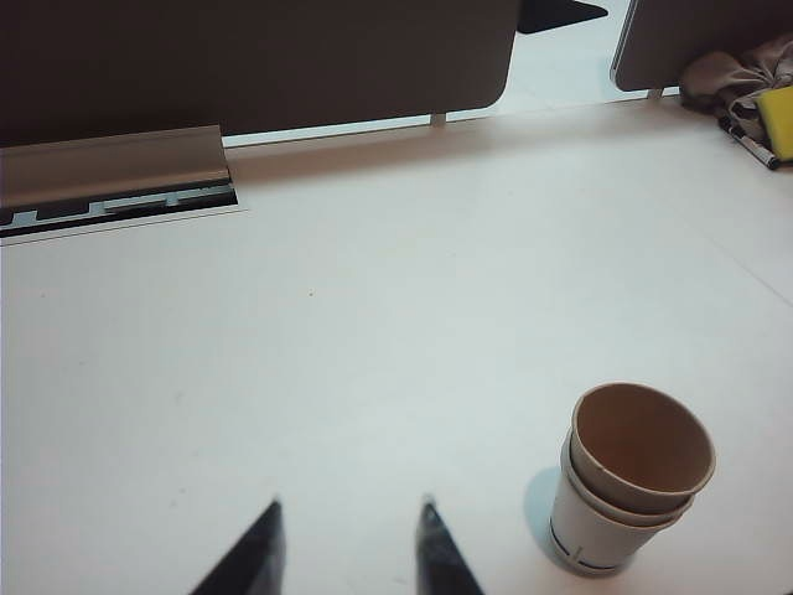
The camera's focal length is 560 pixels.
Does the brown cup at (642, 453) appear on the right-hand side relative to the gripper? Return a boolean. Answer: true
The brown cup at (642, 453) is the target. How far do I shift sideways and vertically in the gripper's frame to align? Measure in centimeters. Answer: right 15.7 centimeters, down 18.1 centimeters
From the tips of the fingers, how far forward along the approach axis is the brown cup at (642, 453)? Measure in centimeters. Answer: 20.5 centimeters
